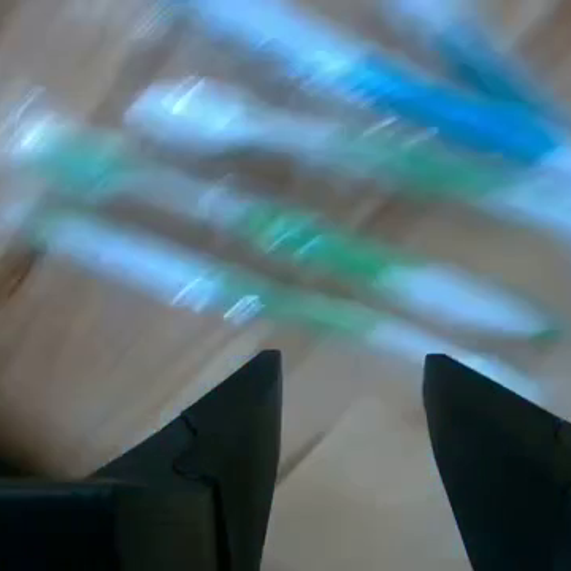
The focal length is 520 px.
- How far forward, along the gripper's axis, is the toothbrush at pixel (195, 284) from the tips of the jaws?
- Still 7 centimetres.
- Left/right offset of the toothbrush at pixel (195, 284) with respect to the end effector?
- 5 centimetres left, more or less.
